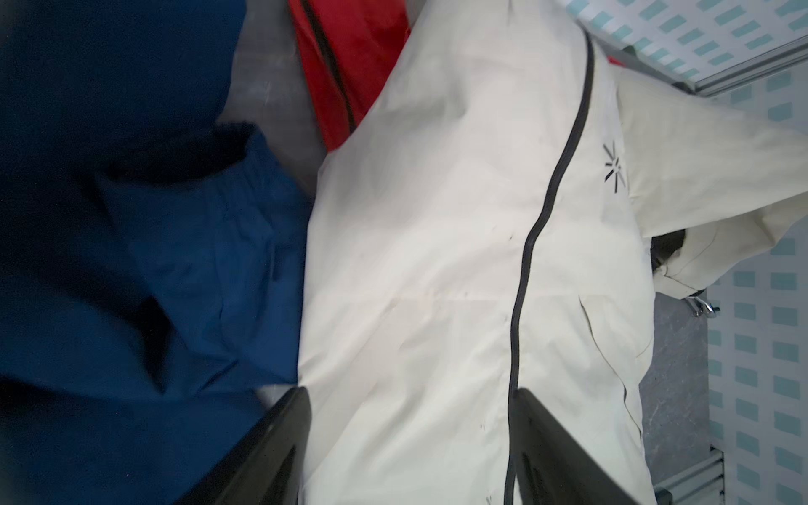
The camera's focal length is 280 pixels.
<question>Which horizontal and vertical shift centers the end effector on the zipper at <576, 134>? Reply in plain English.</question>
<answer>Depth aside, aligning with the zipper at <576, 134> needs a move of 0.142 metres to the right and 0.059 metres up.</answer>
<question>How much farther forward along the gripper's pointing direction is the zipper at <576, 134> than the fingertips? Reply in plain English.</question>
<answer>The forward offset of the zipper at <576, 134> from the gripper's fingertips along the gripper's pointing direction is 0.189 metres.</answer>
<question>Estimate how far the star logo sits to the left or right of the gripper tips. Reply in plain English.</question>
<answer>To line the gripper up with the star logo, it needs to move 0.202 metres to the right.</answer>
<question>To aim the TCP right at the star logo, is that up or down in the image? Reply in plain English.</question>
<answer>Per the wrist feed, pointing the jaws at the star logo needs a move up.</answer>
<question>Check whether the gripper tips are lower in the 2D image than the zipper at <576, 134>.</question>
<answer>Yes.</answer>
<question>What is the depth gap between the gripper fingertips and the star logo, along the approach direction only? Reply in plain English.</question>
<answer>The forward offset of the star logo from the gripper's fingertips along the gripper's pointing direction is 0.219 metres.</answer>
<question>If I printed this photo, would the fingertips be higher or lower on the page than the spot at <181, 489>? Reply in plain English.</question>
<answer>In the photo, the fingertips appear higher than the spot at <181, 489>.</answer>
